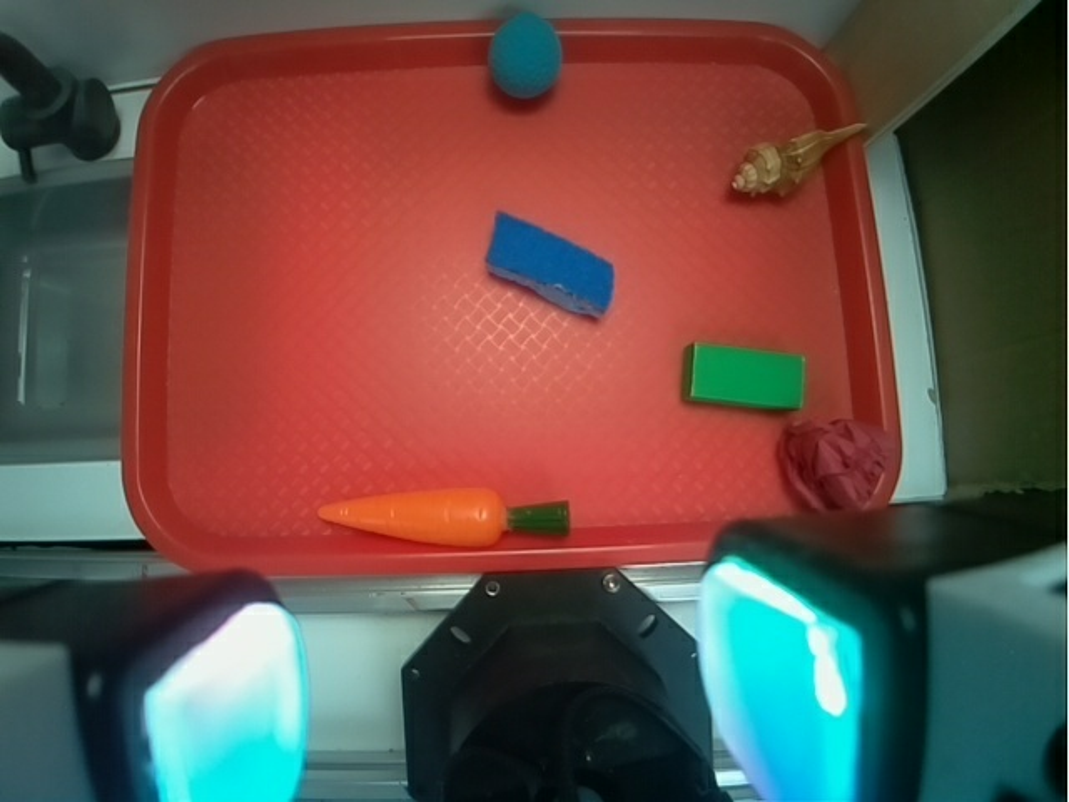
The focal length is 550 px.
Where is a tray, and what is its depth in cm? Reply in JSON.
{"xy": [253, 335], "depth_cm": 28.0}
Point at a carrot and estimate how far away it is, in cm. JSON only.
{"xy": [436, 517], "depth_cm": 26.0}
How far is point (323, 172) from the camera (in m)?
0.287
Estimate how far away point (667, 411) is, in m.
0.282
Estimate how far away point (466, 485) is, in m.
0.278
